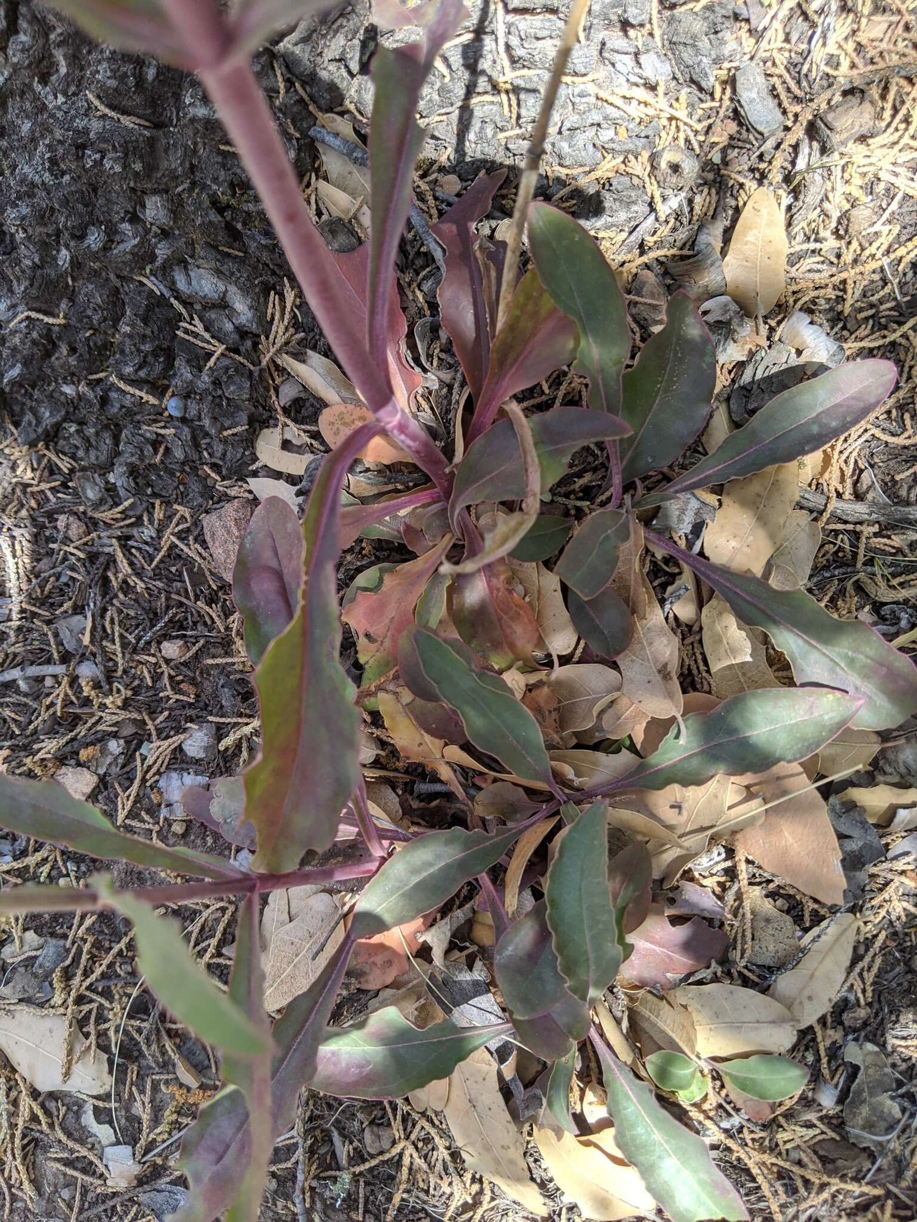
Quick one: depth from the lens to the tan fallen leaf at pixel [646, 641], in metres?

It's 0.250 m away.

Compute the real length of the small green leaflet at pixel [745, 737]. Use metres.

It's about 0.061 m long.

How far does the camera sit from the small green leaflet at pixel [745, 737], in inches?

It's about 9.2 in away.

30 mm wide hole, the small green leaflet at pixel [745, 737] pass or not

Yes.

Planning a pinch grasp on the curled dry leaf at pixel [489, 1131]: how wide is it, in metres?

About 0.015 m, judging by the image.

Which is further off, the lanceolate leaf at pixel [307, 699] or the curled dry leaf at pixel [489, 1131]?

The curled dry leaf is the more distant one.

